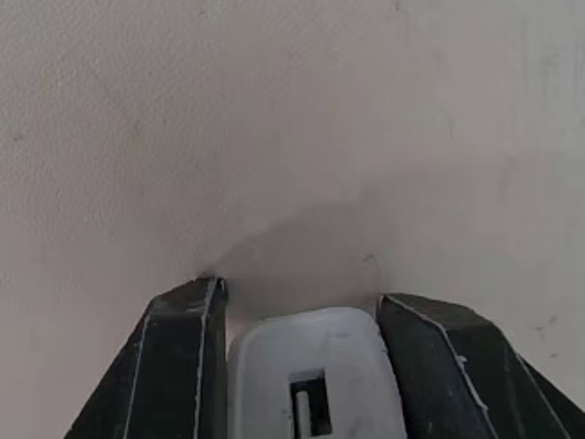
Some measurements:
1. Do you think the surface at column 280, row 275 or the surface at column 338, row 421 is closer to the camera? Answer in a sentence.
Pretty sure it's the surface at column 338, row 421.
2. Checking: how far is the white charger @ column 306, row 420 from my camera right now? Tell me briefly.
Depth: 8.5 centimetres.
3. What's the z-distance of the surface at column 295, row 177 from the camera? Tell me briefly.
9.9 centimetres, roughly.
